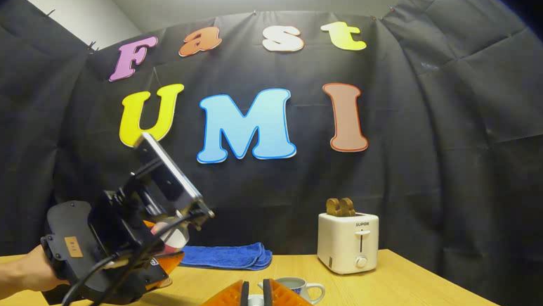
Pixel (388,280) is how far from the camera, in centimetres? 39.2cm.
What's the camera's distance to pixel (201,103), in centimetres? 82.7cm.
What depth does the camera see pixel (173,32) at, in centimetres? 101.6cm.
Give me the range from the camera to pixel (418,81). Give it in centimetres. 76.1cm.
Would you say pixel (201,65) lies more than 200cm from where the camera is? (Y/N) N.
